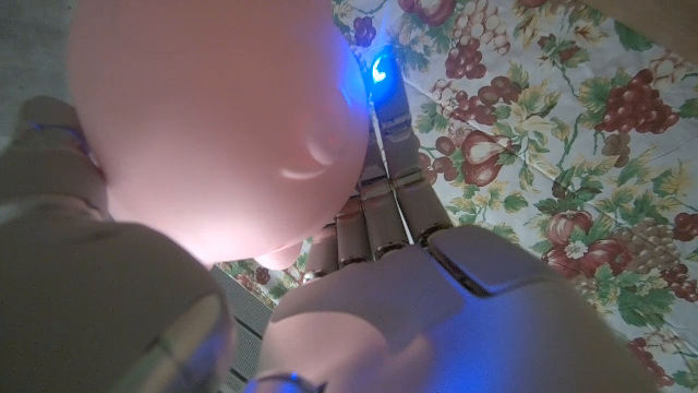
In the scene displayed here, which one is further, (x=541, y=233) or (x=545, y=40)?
(x=541, y=233)

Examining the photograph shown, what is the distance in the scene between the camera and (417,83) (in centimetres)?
42.2

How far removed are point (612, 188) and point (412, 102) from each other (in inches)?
13.20

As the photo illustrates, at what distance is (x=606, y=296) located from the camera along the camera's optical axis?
425 millimetres

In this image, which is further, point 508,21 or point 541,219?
point 541,219

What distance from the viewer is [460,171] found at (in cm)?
43.8

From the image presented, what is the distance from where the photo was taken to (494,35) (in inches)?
14.65

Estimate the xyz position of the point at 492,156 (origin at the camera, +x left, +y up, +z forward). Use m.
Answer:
(-0.254, 0.071, 0.416)

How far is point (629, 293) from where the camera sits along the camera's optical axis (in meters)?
0.41

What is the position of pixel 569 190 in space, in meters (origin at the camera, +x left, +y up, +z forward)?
(-0.370, 0.017, 0.399)

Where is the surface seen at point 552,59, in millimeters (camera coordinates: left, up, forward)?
(-310, 194, 362)

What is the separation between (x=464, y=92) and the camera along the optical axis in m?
0.40

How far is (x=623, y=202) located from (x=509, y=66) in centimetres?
26.6

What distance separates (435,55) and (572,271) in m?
0.42

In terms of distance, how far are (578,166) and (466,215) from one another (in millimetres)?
176

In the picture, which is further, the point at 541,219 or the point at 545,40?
the point at 541,219

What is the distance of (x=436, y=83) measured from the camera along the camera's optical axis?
41.2 centimetres

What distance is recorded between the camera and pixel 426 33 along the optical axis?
15.63 inches

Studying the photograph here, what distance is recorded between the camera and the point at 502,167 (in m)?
0.42

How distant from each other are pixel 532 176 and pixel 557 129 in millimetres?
73

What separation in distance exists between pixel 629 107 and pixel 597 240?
0.632 ft
